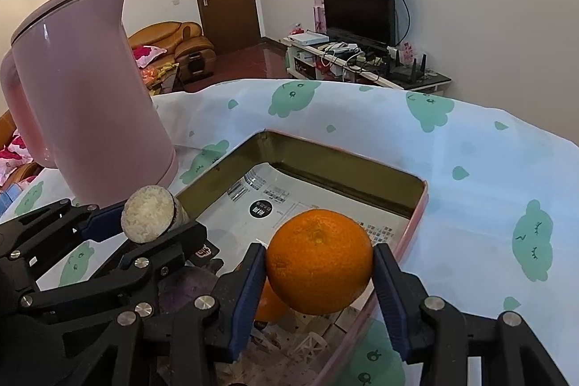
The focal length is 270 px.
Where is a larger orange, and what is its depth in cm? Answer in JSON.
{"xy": [319, 255], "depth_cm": 10.1}
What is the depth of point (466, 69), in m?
1.16
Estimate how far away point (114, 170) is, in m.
0.21
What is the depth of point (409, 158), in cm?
21.9
